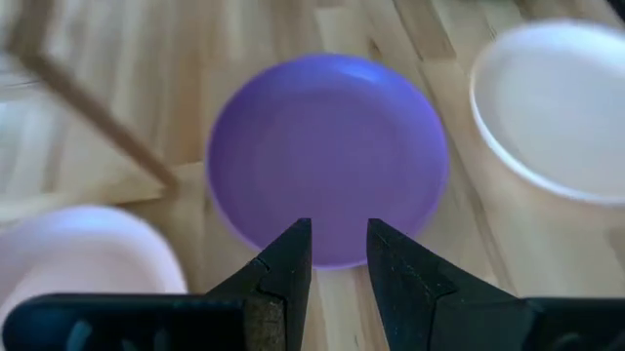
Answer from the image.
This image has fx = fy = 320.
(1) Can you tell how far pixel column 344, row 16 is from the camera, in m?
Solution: The depth is 0.36 m.
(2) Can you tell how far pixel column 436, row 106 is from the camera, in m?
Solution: The depth is 0.30 m.
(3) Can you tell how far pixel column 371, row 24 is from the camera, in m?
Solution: The depth is 0.35 m.
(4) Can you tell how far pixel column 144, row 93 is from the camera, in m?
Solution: The depth is 0.33 m.
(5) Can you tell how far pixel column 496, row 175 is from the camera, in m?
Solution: The depth is 0.27 m.
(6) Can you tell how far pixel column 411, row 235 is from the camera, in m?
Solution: The depth is 0.23 m.
